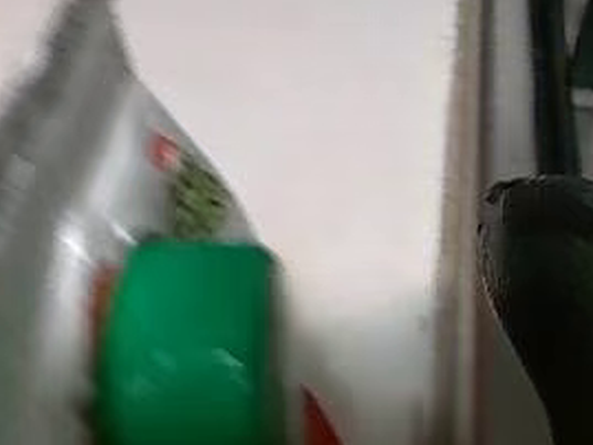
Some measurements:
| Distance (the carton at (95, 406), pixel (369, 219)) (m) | 0.133 |
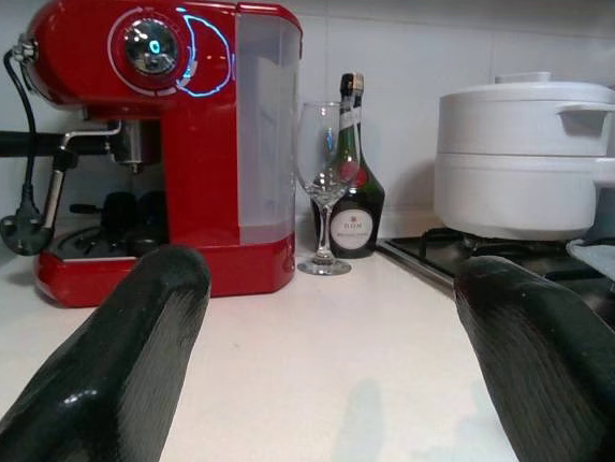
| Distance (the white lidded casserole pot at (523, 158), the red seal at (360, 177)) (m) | 0.193 |
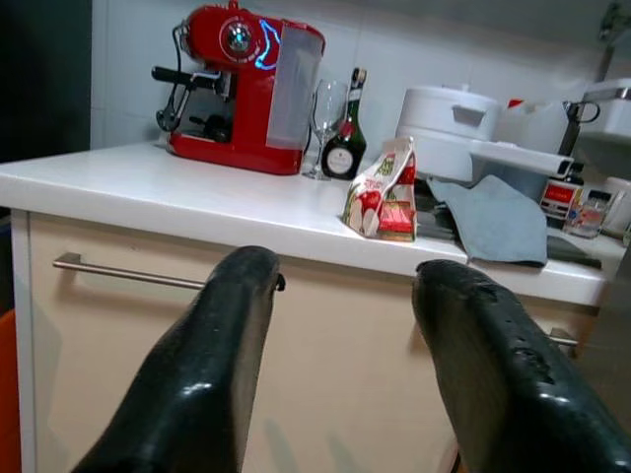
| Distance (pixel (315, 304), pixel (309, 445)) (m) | 0.221 |
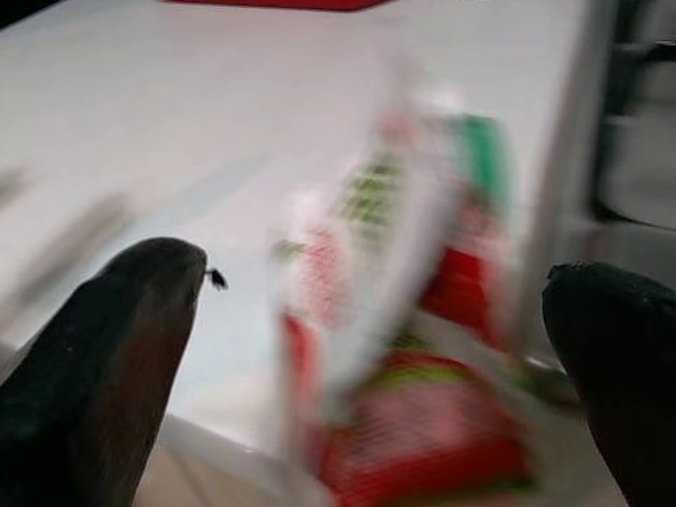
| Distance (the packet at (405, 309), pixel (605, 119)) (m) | 0.187 |
